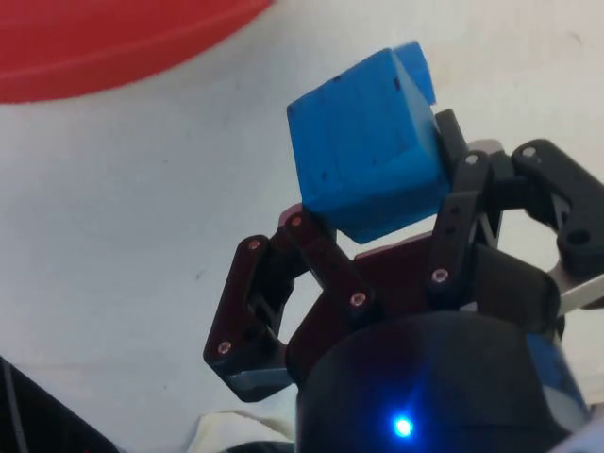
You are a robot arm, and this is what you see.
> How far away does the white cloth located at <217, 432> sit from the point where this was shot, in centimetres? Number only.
74.1
